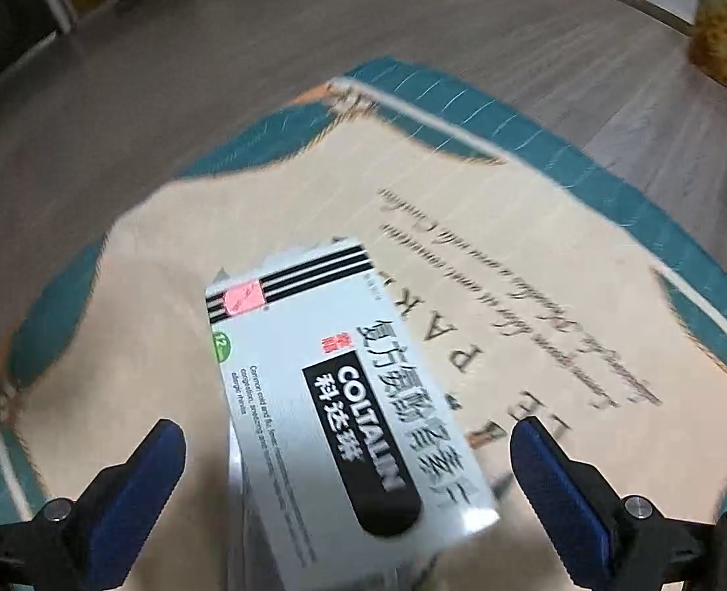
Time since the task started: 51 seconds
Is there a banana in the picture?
No, there isn't one.
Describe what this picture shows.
A white Coltalin medicine box sits above a beige fabric surface with a teal border and printed lettering, with two dark gripper fingers at the lower edges and a wood-look floor behind.
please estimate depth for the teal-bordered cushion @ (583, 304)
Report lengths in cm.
~16.7 centimeters
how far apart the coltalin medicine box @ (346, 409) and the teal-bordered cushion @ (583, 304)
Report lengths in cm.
~11.9 centimeters
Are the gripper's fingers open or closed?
The gripper's fingers are open, with a wide gap between them.
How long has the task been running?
51 seconds
